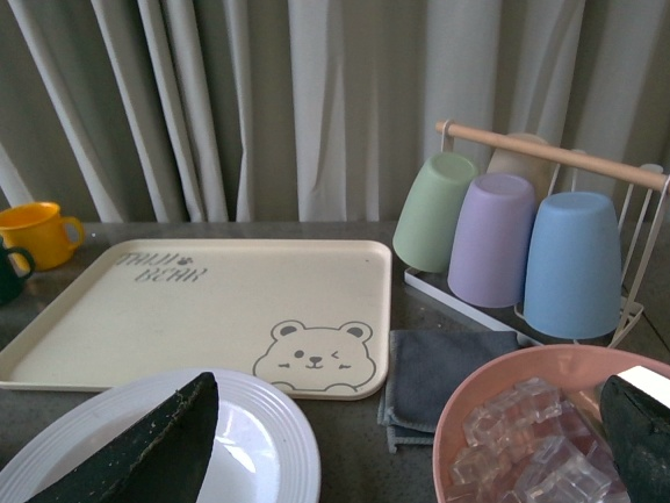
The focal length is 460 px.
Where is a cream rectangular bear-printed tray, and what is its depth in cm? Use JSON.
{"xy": [287, 313], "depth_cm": 50.4}
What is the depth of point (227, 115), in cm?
62.5
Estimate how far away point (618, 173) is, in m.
0.378
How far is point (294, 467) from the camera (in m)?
0.315
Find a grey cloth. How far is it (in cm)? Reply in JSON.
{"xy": [430, 360], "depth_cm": 41.9}
